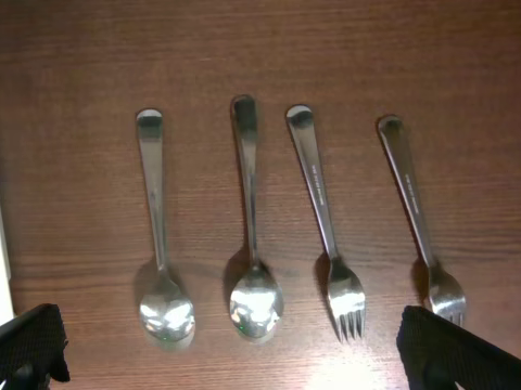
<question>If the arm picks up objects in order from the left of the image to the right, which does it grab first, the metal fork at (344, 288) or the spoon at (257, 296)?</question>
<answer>The spoon.</answer>
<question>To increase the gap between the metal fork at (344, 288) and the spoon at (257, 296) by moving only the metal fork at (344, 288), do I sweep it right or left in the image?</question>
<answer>Right.</answer>
